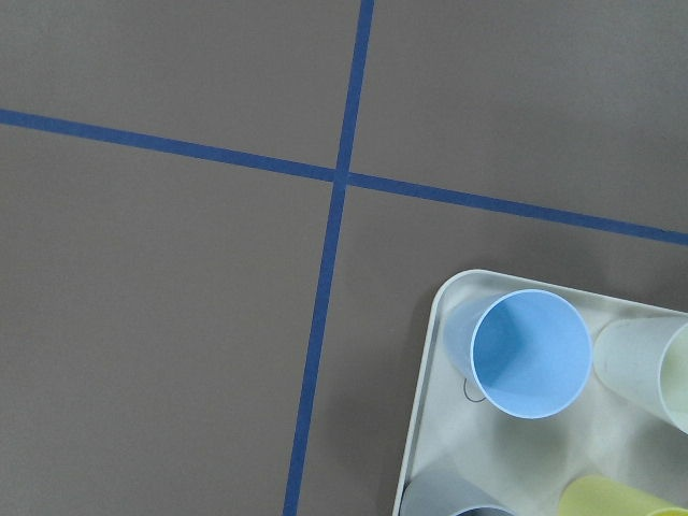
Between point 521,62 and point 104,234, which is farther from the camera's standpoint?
point 521,62

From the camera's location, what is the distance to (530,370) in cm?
34.1

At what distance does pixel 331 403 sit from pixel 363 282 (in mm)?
90

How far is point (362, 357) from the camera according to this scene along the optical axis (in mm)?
363

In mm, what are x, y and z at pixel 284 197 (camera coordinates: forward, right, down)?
(357, -43, -45)

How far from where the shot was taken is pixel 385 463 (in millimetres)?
364

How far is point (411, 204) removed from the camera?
0.370 m

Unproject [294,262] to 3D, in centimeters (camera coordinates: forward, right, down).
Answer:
(35.7, -3.6, 0.1)

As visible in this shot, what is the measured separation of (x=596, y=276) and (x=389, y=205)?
0.173 metres

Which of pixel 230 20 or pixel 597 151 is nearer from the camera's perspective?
pixel 230 20

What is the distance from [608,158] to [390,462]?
0.288m

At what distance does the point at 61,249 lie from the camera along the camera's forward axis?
0.335m

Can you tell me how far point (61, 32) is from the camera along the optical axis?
0.338m

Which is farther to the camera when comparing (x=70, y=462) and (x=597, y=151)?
(x=597, y=151)

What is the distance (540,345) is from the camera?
34.2 centimetres

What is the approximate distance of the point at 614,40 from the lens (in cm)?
39.5

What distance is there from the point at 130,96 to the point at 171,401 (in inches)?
8.34

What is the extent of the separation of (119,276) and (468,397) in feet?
0.861

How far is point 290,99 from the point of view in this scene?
1.176 feet

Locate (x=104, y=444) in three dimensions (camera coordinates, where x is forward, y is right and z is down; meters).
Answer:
(0.337, -0.162, 0.124)

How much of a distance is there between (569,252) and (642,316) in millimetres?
78
